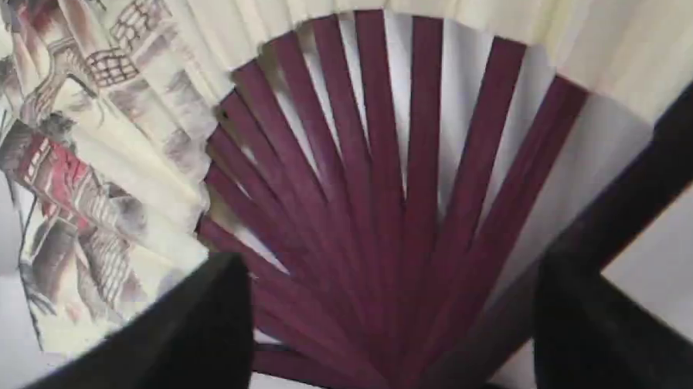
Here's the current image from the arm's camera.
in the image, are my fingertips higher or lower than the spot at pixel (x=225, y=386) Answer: Higher.
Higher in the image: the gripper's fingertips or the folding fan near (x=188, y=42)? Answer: The folding fan near (x=188, y=42).
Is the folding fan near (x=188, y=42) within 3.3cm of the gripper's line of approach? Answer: Nope.
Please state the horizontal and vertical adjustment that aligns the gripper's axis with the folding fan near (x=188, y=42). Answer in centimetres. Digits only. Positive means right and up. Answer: -6.4, 2.0
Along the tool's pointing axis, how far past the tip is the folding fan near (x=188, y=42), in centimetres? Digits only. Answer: 11.9
